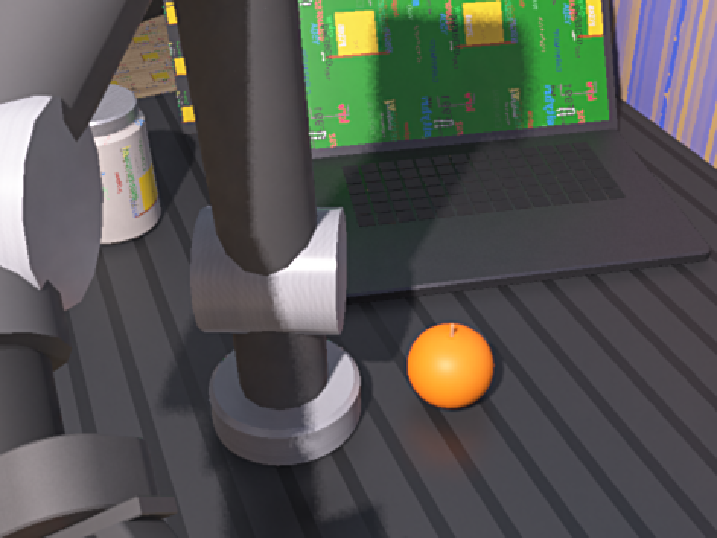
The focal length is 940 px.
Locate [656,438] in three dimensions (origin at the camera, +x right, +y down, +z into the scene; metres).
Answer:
(0.216, 0.122, 0.673)

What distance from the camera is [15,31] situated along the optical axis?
351 mm

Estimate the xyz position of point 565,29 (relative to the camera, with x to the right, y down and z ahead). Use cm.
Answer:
(22.2, -25.6, 100.2)

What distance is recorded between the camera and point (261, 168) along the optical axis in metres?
0.53

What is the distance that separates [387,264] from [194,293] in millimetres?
272

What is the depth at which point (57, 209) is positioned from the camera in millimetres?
360

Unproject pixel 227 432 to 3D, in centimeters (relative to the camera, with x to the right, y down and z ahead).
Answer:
(-9.1, 11.4, 66.1)

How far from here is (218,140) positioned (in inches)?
20.44

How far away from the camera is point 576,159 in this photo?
3.172ft

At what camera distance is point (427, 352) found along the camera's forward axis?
2.218ft

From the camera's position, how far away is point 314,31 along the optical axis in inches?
38.18

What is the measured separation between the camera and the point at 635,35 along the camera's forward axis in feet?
3.44

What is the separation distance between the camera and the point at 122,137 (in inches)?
32.65
